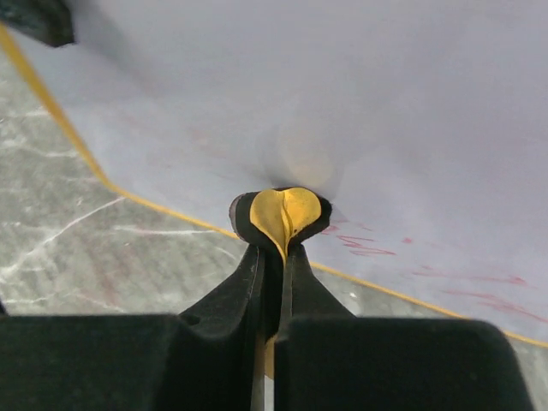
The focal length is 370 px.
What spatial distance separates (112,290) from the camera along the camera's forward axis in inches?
11.31

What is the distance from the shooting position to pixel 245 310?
7.9cm

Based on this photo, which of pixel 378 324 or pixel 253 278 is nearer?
pixel 378 324

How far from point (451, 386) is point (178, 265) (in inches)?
10.59

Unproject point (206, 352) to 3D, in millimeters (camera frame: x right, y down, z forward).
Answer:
(-8, 17, 44)

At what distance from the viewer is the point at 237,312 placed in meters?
0.08

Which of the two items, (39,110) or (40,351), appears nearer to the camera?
(40,351)

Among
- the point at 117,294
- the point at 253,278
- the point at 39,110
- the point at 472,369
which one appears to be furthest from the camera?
the point at 117,294

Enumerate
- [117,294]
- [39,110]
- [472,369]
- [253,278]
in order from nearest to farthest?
1. [472,369]
2. [253,278]
3. [39,110]
4. [117,294]

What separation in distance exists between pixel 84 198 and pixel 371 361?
0.28 m

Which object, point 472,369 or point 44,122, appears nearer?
point 472,369

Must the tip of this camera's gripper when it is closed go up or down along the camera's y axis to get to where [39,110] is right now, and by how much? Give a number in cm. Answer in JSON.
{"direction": "up", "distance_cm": 8.4}

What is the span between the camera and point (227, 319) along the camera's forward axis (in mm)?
74

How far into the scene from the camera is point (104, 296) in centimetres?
28.8

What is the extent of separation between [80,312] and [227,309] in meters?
0.26

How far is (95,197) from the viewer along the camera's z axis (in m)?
0.28

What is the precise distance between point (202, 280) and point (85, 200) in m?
0.10

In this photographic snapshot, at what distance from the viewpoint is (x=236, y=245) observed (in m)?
0.28

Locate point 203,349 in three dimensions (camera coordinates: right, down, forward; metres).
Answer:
(-0.008, 0.016, 0.043)

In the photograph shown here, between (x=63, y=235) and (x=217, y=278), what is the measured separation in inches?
4.59

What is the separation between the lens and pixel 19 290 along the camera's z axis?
28.9 centimetres

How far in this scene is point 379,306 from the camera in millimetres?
283

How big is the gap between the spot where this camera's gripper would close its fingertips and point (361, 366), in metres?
0.12

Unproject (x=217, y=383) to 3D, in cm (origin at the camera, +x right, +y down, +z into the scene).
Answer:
(-0.8, 2.4, 5.1)

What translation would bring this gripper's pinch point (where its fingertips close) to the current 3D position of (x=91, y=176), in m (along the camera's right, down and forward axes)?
(-0.134, -0.039, 0.124)

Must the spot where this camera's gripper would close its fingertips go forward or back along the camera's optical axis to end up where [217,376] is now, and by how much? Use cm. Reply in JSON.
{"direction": "back", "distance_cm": 9.9}

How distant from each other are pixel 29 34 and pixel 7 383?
0.08 metres
